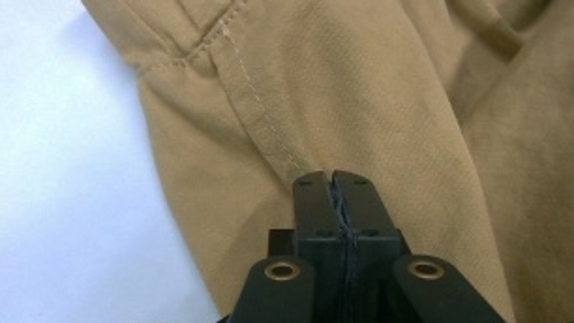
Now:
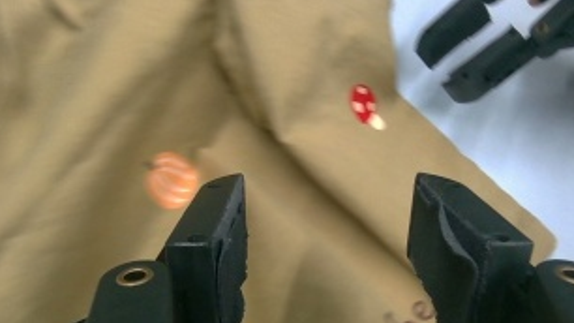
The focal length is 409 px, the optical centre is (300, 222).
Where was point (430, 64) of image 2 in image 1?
out of view
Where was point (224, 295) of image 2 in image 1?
on the gripper
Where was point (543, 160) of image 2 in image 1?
out of view
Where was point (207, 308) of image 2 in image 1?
on the gripper
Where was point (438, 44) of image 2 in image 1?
out of view
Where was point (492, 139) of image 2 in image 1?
out of view
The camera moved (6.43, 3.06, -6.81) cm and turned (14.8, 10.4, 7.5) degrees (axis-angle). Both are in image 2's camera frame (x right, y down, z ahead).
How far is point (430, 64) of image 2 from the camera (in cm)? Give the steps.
Match in image 1: out of view, so can't triangulate
Depth: about 24.3 cm
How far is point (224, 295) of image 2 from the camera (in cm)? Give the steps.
Match in image 1: it moves with the camera, so can't triangulate
Depth: about 8.2 cm
